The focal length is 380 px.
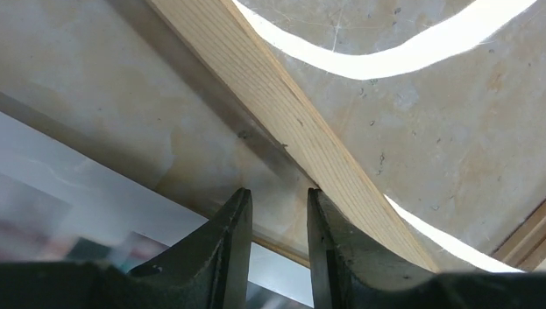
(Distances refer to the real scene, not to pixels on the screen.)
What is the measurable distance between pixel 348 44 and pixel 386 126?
44mm

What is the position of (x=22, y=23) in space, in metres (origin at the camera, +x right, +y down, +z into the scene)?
(-0.070, -0.037, 0.105)

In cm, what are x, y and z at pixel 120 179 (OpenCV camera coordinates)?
(-5.1, 0.9, 12.8)

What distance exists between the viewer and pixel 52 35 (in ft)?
0.357

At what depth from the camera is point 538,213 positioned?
0.239 m

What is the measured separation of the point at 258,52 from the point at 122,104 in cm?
4.9

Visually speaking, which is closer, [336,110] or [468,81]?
[336,110]

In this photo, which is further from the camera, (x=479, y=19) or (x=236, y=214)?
(x=479, y=19)

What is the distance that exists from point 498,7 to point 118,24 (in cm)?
16.1

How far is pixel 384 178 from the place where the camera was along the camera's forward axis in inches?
7.11

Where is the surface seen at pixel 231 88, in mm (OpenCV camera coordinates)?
(-14, -23, 132)

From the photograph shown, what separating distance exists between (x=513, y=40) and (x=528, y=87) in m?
0.032

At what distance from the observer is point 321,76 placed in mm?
148

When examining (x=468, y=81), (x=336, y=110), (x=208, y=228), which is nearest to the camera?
(x=208, y=228)

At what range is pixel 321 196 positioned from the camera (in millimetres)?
132

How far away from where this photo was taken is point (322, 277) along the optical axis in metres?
0.094

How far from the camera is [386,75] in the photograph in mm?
159

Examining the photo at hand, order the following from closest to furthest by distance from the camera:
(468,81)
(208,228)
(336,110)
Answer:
(208,228) → (336,110) → (468,81)

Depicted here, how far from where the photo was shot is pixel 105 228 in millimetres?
133

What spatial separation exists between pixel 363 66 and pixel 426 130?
0.169 feet

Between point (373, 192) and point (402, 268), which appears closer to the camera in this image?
point (402, 268)

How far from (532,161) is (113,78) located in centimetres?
23.0

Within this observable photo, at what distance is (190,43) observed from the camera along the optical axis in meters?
0.122
